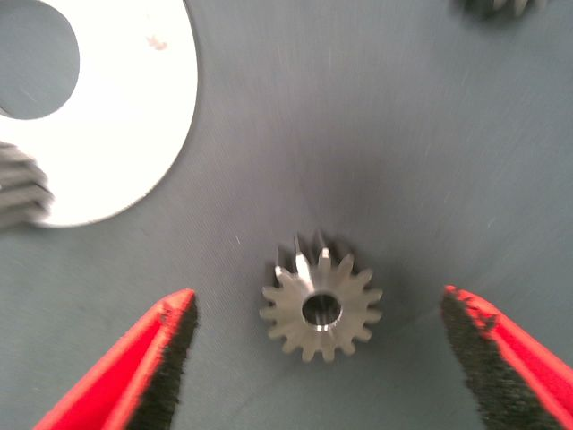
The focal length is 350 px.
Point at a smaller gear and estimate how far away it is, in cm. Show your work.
Pixel: (320, 309)
Opposite edges: (277, 279), (371, 335)
Apparent size = √((371 - 277)² + (335 - 279)²) = 109 px
Real size ≈ 5.1 cm
Depth = focal length · real size / apparent size = 350 · 5.1 / 109 = 16.4 cm
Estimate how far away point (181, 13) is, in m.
0.139
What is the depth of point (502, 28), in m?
0.149
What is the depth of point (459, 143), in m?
0.159
